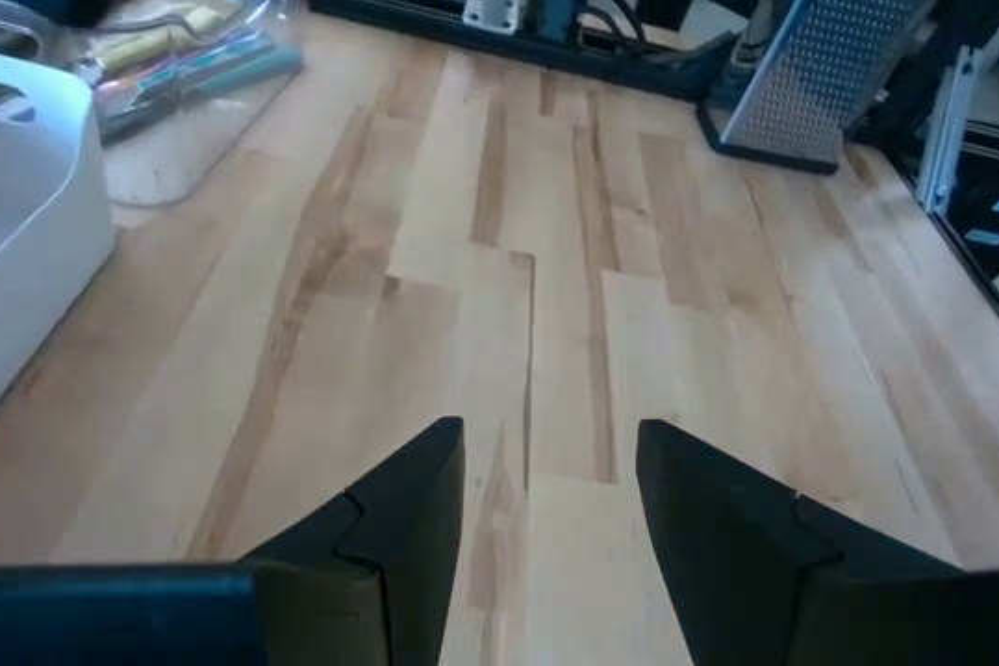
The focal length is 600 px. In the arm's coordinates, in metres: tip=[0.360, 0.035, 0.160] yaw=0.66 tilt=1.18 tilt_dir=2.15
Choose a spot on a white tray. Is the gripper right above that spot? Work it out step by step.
White tray: pixel (2, 258)
Going straight down, the gripper lands: below the picture
Offset right in the picture: about -0.189 m
Offset up in the picture: about 0.119 m
Picture right, in the arm's axes = (cos(yaw), sin(yaw)) = (cos(0.66), sin(0.66)) = (0.790, 0.613)
Picture up, in the arm's axes = (-sin(yaw), cos(yaw)) = (-0.613, 0.790)
Move = offset right * picture right + offset up * picture up = -0.189 * (0.790, 0.613) + 0.119 * (-0.613, 0.790) = (-0.222, -0.022) m
New position = tip + move = (0.360, 0.035) + (-0.222, -0.022) = (0.138, 0.013) m
Distance to move = sqrt((-0.222)^2 + (-0.022)^2) = 0.223 m
Lined up (within 0.02 m)? 0.223 >= 0.02, so no
